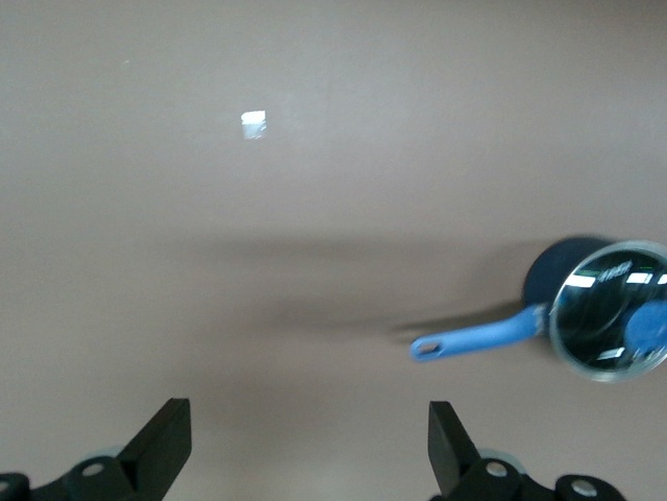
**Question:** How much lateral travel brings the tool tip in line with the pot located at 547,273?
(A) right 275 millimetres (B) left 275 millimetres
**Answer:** (A) right 275 millimetres

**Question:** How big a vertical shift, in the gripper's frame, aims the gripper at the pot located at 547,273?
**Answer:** up 8 millimetres

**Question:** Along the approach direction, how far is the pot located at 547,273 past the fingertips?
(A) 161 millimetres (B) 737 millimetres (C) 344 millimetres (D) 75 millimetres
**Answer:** (C) 344 millimetres

